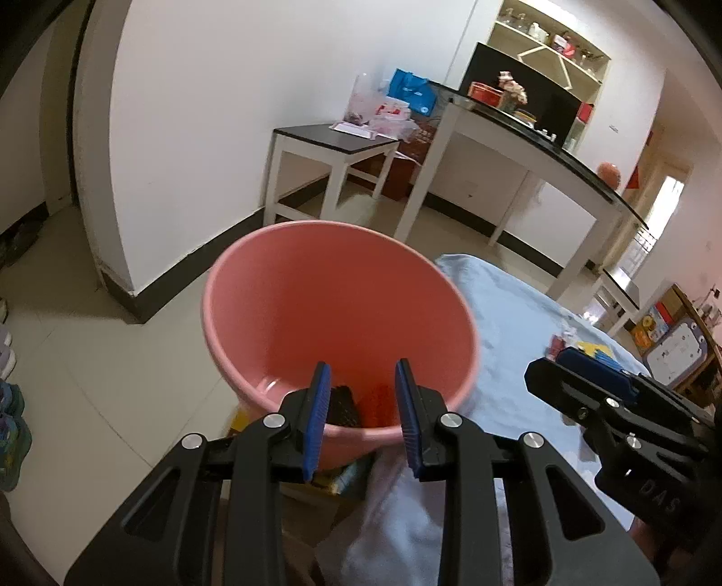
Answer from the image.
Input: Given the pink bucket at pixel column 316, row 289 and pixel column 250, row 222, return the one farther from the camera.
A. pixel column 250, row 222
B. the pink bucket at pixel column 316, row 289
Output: A.
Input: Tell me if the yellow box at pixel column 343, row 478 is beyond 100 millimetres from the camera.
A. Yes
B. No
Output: A.
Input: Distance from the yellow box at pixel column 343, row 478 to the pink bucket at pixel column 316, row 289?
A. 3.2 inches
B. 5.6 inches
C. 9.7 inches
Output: C.
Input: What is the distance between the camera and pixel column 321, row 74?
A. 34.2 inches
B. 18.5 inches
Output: A.
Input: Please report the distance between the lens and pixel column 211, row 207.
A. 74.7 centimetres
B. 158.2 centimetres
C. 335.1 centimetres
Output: A.
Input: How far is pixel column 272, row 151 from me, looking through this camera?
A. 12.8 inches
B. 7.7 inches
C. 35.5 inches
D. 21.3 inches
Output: C.
